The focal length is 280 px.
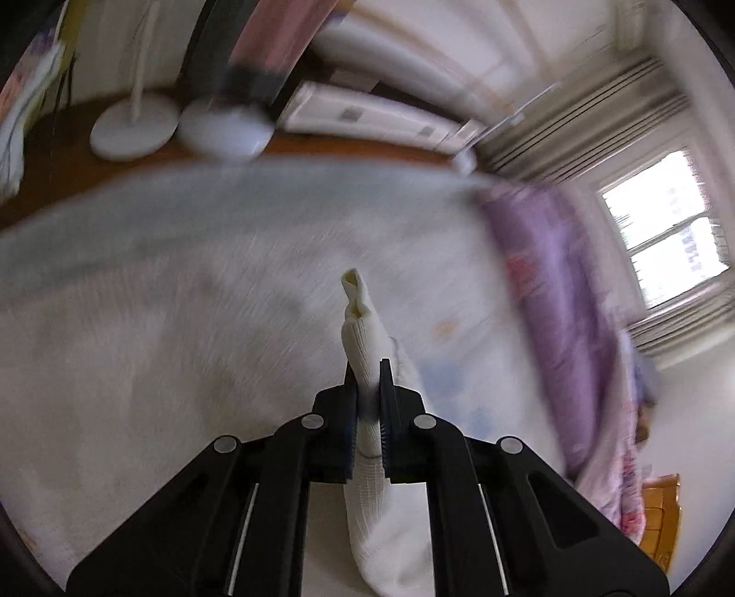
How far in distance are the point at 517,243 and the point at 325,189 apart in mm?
477

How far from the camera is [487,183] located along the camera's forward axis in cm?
68.0

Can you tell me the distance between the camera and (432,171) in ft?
1.67

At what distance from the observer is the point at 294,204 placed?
0.995 feet

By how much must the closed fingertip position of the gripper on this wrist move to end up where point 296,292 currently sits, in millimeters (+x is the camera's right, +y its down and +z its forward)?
(-68, -39, 139)

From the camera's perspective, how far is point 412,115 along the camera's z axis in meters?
1.20

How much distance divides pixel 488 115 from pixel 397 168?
6.626 ft

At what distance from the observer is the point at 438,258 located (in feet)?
1.37

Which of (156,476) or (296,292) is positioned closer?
(156,476)

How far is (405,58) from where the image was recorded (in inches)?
37.58

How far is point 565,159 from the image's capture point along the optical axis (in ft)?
6.88

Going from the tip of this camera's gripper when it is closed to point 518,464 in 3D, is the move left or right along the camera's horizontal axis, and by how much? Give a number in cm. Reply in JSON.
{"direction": "right", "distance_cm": 4.1}

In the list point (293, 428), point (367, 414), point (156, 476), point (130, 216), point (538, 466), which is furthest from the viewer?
point (130, 216)

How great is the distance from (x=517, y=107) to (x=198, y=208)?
2.66m

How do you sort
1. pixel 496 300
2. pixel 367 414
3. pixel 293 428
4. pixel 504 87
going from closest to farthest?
pixel 293 428 → pixel 367 414 → pixel 496 300 → pixel 504 87

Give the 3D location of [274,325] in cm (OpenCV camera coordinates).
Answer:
(-8.4, 2.6, 24.6)

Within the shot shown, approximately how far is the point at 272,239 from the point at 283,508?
26.2 centimetres

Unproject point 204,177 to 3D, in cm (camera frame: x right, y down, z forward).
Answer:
(-18.0, -13.2, 25.3)

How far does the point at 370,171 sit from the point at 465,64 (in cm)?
163.0

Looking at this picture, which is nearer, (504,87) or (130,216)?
(130,216)

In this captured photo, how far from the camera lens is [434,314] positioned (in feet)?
1.22

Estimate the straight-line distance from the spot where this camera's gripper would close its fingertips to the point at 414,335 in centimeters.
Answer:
21.4

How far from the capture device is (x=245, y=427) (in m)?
0.20

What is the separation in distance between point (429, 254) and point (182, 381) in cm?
35.3

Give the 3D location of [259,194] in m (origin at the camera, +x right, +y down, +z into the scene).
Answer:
(-0.119, -0.113, 0.282)

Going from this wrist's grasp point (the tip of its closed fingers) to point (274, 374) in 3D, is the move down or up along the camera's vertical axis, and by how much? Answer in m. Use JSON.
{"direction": "down", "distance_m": 0.033}

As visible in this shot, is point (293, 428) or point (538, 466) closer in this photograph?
point (538, 466)
